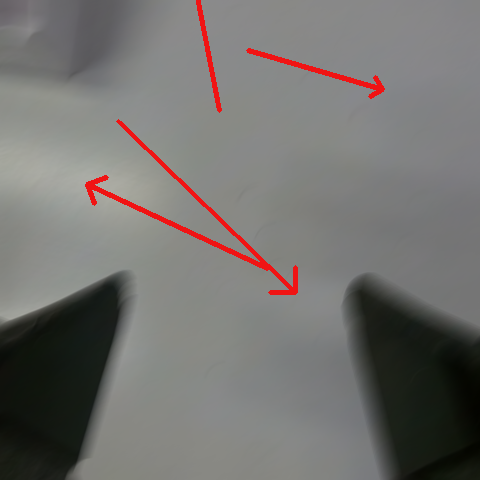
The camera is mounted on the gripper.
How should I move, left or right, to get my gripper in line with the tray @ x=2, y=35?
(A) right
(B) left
B
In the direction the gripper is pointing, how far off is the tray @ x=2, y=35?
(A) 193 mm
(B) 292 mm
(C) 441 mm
A
